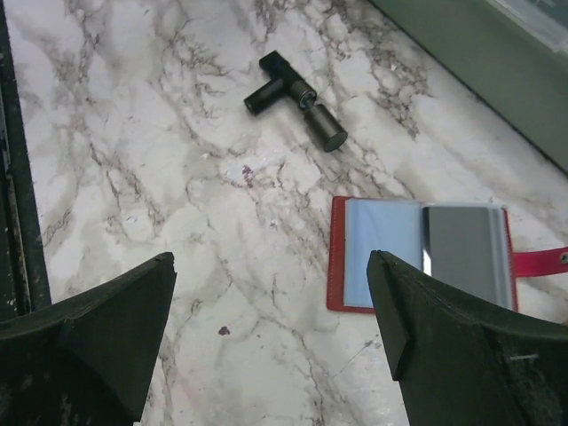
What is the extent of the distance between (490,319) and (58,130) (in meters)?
0.43

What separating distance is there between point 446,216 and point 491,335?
25.8 centimetres

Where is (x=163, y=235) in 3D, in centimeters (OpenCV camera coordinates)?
(-11.6, 1.9, 32.8)

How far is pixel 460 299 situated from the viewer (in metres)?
0.09

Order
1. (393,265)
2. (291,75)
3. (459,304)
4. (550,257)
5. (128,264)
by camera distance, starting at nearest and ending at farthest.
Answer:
(459,304) < (393,265) < (550,257) < (128,264) < (291,75)

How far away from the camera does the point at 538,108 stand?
0.987ft

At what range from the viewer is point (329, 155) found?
0.35 m

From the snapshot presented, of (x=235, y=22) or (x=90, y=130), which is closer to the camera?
(x=90, y=130)

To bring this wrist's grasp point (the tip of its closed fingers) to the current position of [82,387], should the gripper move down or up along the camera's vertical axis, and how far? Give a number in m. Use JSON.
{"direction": "down", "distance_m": 0.022}

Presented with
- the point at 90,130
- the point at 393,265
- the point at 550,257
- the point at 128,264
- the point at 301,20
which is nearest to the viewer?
the point at 393,265

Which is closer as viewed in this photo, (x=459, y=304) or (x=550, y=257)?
(x=459, y=304)

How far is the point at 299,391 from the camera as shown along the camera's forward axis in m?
0.28

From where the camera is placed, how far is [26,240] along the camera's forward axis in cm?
33.8

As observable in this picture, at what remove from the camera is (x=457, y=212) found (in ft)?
0.98

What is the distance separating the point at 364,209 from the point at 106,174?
0.851 ft

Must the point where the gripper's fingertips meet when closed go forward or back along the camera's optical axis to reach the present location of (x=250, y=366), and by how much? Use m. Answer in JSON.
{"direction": "forward", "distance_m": 0.138}

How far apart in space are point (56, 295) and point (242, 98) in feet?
0.86

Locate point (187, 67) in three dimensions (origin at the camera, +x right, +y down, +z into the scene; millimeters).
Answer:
(-112, -167, 391)

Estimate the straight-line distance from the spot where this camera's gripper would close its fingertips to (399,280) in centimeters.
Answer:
5.5

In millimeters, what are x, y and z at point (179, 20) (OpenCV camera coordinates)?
(-129, -234, 414)

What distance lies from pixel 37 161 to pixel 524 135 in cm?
49.5

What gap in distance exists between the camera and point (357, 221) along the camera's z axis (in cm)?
31.3

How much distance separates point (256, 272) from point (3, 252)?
24.7 centimetres

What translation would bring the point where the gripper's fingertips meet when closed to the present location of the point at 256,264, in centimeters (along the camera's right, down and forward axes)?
(-2.2, 2.4, 16.6)

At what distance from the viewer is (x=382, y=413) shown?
271 millimetres

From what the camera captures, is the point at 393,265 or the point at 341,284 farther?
the point at 341,284

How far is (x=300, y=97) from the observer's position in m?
0.34
